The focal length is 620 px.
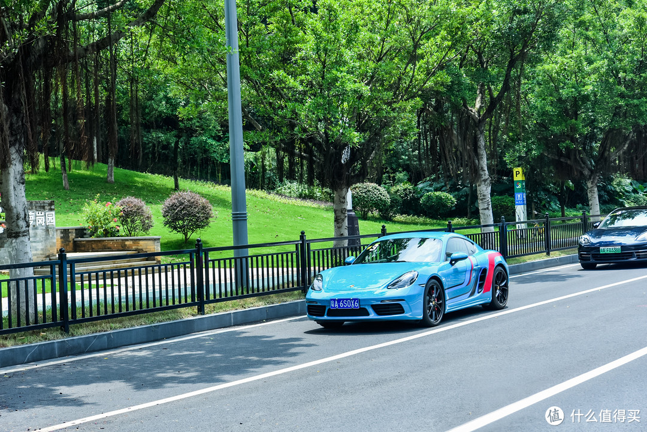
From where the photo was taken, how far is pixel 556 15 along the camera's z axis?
1978 centimetres

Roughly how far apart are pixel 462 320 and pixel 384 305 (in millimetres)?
1822

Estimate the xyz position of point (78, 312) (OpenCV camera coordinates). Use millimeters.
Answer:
(-3835, 1507, 9766)

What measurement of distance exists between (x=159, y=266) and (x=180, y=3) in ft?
18.8

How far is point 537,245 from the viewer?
66.1ft

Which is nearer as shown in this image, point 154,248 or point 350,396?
point 350,396

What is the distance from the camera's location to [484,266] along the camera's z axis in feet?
36.0

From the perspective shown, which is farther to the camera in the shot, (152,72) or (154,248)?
(154,248)

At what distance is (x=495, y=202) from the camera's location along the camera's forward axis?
123ft

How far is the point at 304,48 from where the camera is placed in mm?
15812

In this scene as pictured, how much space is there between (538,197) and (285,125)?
26953mm

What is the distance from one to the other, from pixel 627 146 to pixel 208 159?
3135 centimetres

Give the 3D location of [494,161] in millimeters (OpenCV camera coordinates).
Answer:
(7389, -2342, 26922)

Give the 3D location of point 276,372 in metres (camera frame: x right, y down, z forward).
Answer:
(-0.53, 1.75, 6.96)

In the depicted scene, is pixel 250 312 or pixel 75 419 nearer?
pixel 75 419

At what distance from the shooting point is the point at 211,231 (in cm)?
2639

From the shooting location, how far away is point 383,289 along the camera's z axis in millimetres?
9070

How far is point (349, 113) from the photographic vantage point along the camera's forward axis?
1631 cm

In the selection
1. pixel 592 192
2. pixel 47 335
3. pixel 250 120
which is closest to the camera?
pixel 47 335

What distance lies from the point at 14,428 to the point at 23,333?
12.9 feet

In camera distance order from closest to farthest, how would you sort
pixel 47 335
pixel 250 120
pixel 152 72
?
pixel 47 335, pixel 152 72, pixel 250 120

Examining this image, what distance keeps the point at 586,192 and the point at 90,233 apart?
3409 centimetres

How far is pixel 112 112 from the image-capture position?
1054cm
